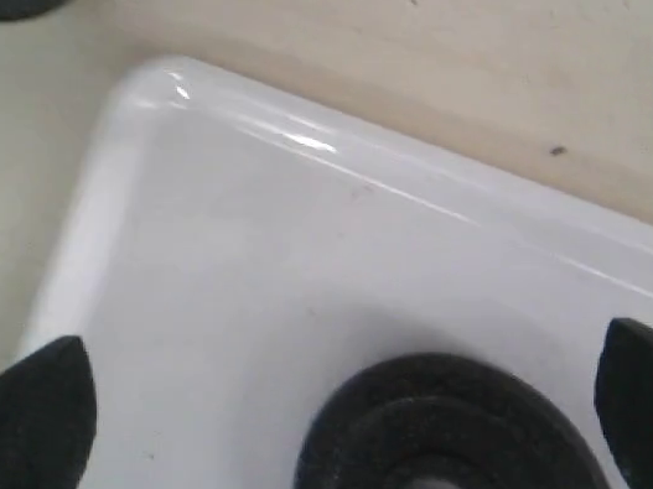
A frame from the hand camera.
[INFO] the white tray at (232,258) distance from lens: 218 millimeters.
[INFO] straight-line distance the white tray at (232,258) to the black plate at (454,462): 99 millimeters.
[INFO] front-most of the black plate at (454,462), the point at (216,421): The black plate at (454,462).
[INFO] the point at (92,389) depth estimate: 120 millimeters.
[INFO] estimated depth of the point at (166,199): 229 millimeters.
[INFO] range to the point at (299,192): 209 millimeters.
[INFO] greater camera distance (the point at (16,298), the point at (368,177)): The point at (16,298).
[INFO] camera-to-point at (488,447) distance: 172 millimeters.
